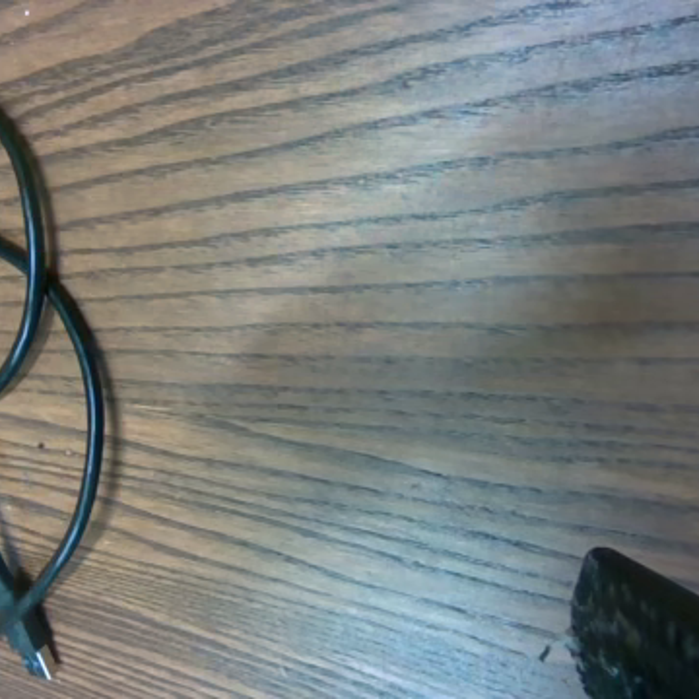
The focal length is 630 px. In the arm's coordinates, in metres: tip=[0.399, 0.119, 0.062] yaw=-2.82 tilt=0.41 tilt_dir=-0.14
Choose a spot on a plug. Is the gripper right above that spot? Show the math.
Plug: pixel (30, 633)
Where the gripper would land: (374, 424)
Offset right in the picture ~ -0.116 m
Offset up in the picture ~ -0.095 m
Picture right, in the arm's axes = (cos(yaw), sin(yaw)) = (cos(-2.82), sin(-2.82)) = (-0.949, -0.316)
Picture up, in the arm's axes = (-sin(yaw), cos(yaw)) = (0.316, -0.949)
Move = offset right * picture right + offset up * picture up = -0.116 * (-0.949, -0.316) + (-0.095) * (0.316, -0.949) = (0.080, 0.127) m
New position = tip + move = (0.399, 0.119) + (0.080, 0.127) = (0.479, 0.246) m
Length of the move = sqrt(0.080**2 + 0.127**2) = 0.150 m
Lined up (within 0.02 m)? 0.150 >= 0.02, so no
